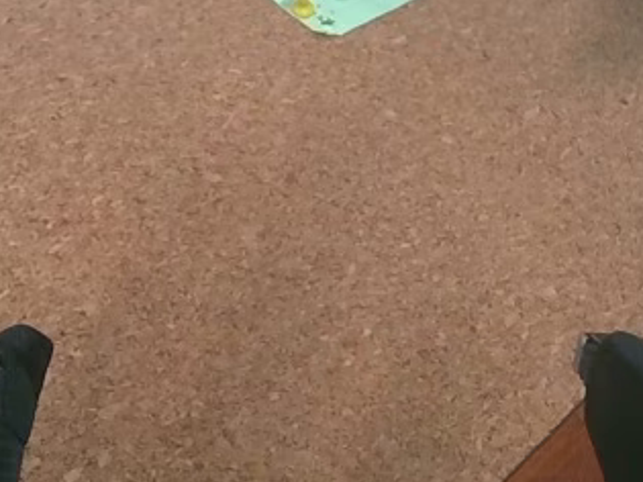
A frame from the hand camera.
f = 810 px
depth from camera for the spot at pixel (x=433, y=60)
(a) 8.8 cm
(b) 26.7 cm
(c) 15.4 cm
b

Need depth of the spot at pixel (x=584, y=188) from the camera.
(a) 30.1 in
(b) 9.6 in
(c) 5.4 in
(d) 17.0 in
b

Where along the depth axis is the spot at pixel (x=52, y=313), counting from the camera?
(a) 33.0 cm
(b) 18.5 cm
b

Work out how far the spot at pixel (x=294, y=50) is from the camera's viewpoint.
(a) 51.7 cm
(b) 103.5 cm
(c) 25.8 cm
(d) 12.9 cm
c

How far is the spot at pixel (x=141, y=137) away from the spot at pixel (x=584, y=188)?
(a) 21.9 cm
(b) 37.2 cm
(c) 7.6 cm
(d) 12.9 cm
d

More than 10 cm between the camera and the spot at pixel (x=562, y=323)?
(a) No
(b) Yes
b

